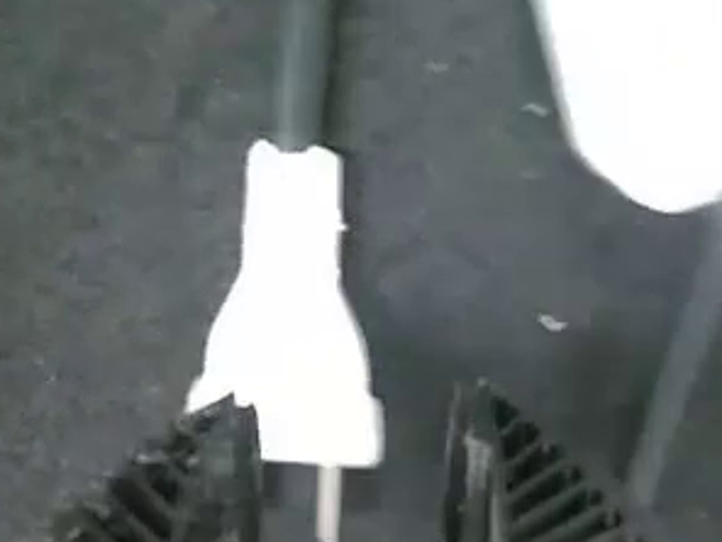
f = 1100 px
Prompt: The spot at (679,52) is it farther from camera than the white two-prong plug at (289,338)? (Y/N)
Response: N.

